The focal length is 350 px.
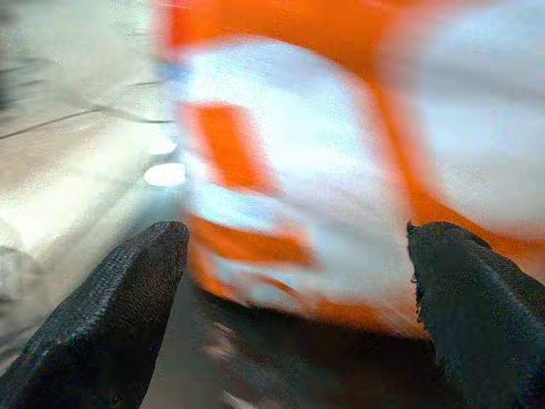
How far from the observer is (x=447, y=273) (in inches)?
3.29

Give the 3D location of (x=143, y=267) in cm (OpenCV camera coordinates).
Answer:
(-2.8, 1.4, 7.5)

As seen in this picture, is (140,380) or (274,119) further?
(274,119)

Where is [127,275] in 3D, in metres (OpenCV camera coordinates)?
(-0.029, 0.015, 0.068)

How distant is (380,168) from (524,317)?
0.122 meters

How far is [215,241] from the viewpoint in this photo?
0.879 ft

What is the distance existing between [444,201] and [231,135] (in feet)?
0.389

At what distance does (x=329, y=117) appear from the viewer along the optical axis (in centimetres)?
17.7

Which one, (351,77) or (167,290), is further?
(351,77)

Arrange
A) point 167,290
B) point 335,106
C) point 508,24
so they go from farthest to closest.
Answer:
1. point 335,106
2. point 508,24
3. point 167,290

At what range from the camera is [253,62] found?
176mm

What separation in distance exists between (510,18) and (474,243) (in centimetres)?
10.2

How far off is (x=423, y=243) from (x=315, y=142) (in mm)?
102

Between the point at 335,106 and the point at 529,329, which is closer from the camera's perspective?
the point at 529,329

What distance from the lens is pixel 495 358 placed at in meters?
0.066

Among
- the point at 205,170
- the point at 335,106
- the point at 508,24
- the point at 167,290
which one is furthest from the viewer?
the point at 205,170

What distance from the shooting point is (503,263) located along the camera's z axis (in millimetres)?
72

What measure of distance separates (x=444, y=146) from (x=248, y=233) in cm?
13.8

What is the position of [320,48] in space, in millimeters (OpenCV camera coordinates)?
(22, -70, 159)

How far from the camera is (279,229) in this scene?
0.742 ft

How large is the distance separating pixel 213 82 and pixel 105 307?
15.7 centimetres

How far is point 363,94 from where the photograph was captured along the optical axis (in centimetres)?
16.4

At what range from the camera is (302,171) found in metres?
0.189
